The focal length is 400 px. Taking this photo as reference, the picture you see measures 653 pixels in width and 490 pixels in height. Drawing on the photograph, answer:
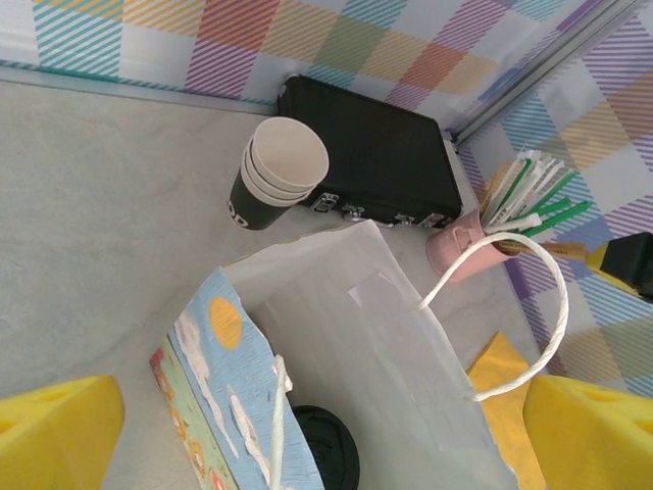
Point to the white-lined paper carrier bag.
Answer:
(399, 358)

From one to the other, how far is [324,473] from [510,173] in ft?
1.470

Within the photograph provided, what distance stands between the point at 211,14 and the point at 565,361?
32.25 inches

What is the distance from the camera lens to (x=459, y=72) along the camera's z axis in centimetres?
72.5

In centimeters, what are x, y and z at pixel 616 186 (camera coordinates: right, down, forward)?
(49.6, -10.0, 66.4)

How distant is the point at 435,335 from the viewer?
0.259m

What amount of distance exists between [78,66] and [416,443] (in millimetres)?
579

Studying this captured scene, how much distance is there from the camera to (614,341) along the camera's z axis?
26.59 inches

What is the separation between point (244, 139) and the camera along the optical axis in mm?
591

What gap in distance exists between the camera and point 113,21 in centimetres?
47.0

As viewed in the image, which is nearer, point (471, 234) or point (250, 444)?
point (250, 444)

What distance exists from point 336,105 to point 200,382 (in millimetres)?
474

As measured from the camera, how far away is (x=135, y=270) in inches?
17.40

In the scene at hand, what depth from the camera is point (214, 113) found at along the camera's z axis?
0.584 meters

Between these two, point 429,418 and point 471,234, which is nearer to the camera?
point 429,418

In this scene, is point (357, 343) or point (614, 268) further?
point (614, 268)

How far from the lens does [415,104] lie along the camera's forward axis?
0.778m

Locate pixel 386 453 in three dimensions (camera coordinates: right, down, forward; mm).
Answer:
(54, 172, 329)
